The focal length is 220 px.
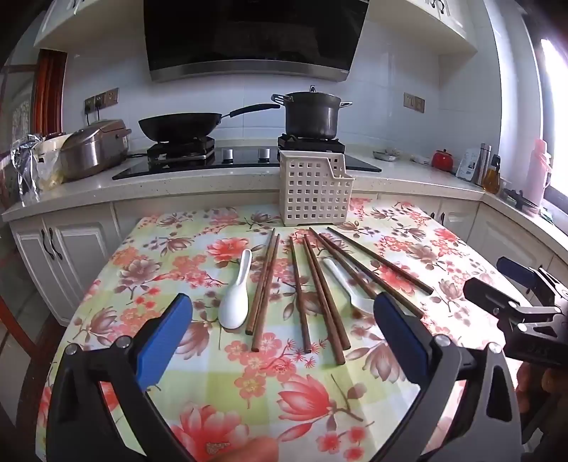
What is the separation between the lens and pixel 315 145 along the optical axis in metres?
0.673

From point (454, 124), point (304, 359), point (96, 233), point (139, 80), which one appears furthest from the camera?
point (454, 124)

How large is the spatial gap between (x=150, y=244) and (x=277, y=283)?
266 millimetres

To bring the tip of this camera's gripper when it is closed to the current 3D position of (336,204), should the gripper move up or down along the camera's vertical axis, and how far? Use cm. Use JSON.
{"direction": "up", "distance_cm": 9.6}

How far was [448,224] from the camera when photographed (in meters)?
0.686

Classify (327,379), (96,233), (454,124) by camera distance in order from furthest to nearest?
1. (454,124)
2. (96,233)
3. (327,379)

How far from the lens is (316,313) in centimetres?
25.4

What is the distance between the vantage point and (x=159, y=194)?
1.475 feet

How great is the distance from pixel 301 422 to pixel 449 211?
84.6 cm

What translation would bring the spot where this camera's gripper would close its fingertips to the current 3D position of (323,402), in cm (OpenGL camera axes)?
(3.7, -11.8, -2.2)

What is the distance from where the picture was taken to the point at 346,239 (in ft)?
1.359

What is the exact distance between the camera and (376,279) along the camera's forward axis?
0.306 m

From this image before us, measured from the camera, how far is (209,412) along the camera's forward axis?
5.41 inches

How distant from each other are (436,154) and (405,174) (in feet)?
2.139

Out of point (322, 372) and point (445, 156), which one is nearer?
point (322, 372)

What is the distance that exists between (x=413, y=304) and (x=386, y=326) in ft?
0.731

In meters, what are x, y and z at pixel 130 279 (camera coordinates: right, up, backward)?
(-0.242, -0.072, -0.280)

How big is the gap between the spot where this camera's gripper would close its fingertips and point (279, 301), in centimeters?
14.9

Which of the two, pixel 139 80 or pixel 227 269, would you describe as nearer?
pixel 227 269

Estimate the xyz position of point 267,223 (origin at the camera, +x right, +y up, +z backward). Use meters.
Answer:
(-0.033, 0.022, -0.469)

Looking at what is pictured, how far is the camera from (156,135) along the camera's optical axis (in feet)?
1.854

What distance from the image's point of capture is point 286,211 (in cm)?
43.9

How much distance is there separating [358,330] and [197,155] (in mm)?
645

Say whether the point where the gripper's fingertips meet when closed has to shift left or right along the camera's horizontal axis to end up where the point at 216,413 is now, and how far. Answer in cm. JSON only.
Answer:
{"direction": "left", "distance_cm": 5.8}

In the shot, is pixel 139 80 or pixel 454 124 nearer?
pixel 139 80

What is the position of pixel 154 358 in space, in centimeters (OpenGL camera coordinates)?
(-5.1, -4.9, -6.5)

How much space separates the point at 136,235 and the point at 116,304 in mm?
207
